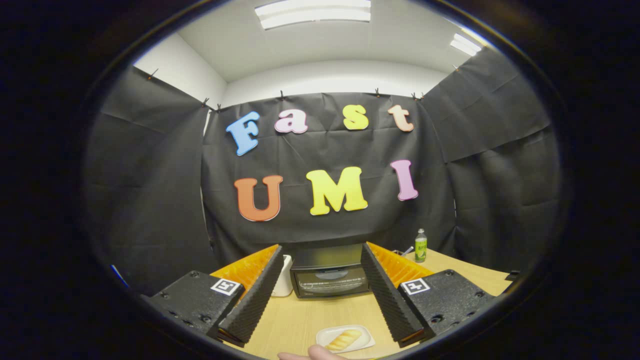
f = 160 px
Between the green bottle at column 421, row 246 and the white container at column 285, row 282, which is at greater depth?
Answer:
The green bottle
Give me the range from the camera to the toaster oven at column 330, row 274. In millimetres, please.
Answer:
456 millimetres
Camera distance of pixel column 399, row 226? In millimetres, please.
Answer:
931 millimetres
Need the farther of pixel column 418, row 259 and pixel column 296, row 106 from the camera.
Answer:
Pixel column 296, row 106
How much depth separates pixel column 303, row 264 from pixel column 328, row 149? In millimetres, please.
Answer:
517 millimetres
